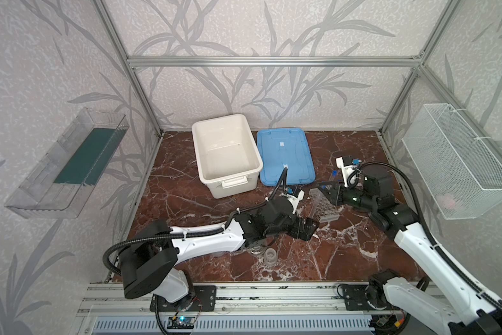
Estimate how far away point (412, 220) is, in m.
0.540
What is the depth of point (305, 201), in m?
0.975
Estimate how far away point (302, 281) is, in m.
0.790
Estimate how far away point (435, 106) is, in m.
0.813
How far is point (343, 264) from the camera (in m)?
0.821
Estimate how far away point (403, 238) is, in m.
0.521
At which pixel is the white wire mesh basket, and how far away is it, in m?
(463, 175), 0.645 m
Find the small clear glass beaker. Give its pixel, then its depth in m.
(270, 260), 0.824 m
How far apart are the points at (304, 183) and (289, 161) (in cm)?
13.4
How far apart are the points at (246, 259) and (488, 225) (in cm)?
76.3
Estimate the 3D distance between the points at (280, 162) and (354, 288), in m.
0.555
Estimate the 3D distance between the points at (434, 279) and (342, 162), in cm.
33.6
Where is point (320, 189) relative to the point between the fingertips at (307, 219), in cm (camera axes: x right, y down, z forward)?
3.7, -10.4, -2.8
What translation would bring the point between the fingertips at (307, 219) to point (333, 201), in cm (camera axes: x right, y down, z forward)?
5.4, -8.3, -10.5
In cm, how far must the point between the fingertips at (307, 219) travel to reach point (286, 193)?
15.0
